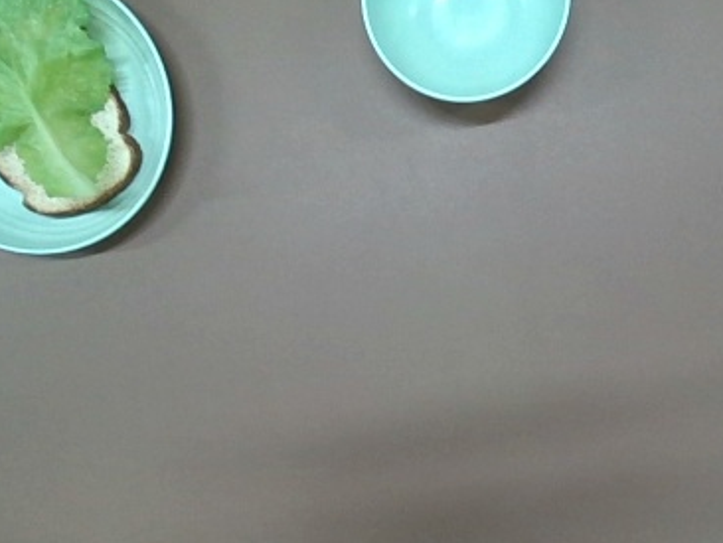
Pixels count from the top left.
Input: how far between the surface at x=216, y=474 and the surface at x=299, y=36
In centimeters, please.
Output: 32.8 cm
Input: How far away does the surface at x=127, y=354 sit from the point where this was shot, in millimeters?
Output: 594 mm
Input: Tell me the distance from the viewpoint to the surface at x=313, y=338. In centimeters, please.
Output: 57.2 cm
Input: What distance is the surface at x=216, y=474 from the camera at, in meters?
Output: 0.588 m
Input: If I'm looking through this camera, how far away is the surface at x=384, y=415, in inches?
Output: 22.3 in
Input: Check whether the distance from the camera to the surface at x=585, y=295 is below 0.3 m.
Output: no
